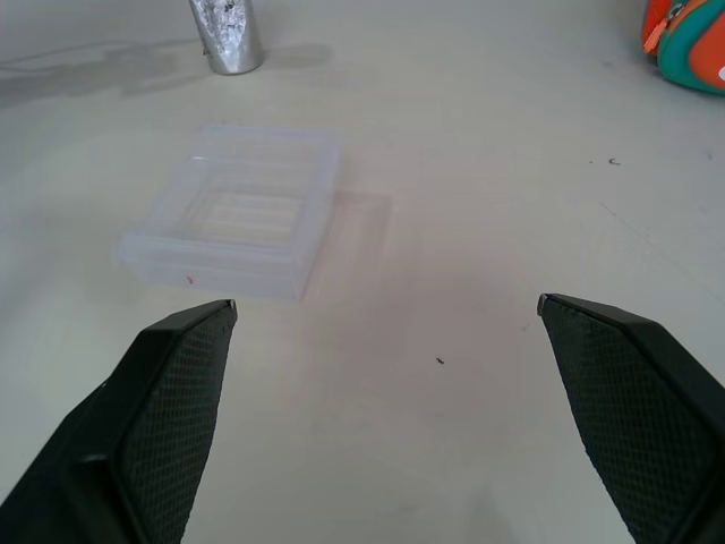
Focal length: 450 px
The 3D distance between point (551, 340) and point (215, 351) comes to 2.9 inches.
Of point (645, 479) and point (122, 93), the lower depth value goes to point (645, 479).
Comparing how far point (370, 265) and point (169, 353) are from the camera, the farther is point (370, 265).
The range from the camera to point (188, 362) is 3.0 inches.
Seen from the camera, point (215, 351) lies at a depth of 3.6 inches.
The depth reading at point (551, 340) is 4.0 inches.
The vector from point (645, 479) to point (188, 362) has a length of 3.0 inches.
